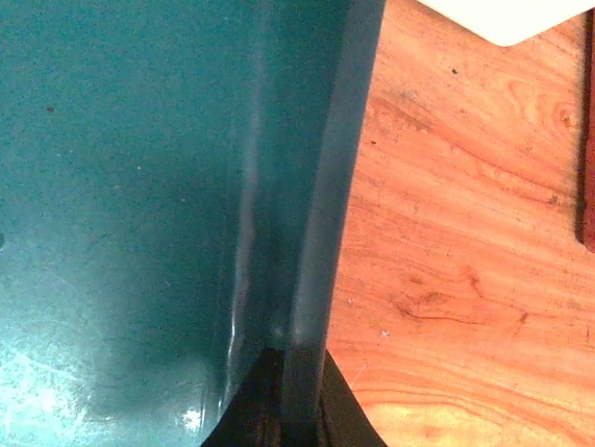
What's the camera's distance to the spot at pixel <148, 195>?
11.8 cm
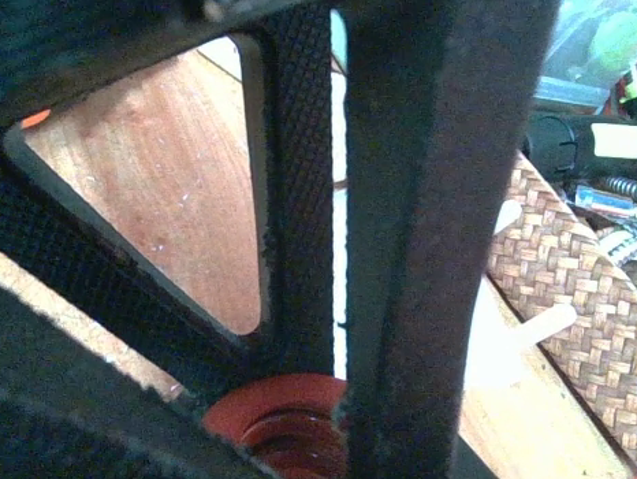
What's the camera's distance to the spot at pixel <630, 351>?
36.9 cm
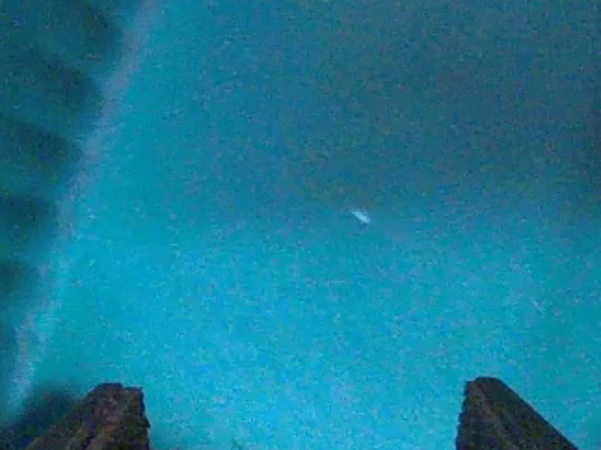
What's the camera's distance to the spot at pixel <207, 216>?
17.3 cm
